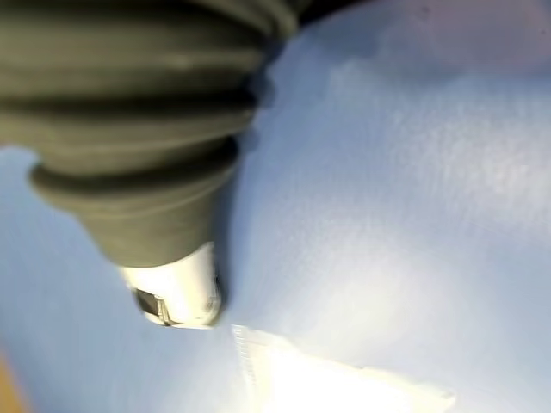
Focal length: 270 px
### i need the depth for pixel (120,206)
In centimetres, please. Leave out the unit.
8.5

### Taking depth into account, what's the distance between pixel (120,206) and pixel (66,144)? In centimetres, please. Leave out the unit.
2.2

### If I'm looking through this camera, how far away is pixel (100,242)? In centimetres, please. Leave out the unit.
10.5

### What's the distance to pixel (202,53) from the camera position? In centimetres, please. Leave out the unit.
6.8

### Checking: how far is pixel (13,140) from my camera right now? In centimetres, please. Leave out the unit.
7.5

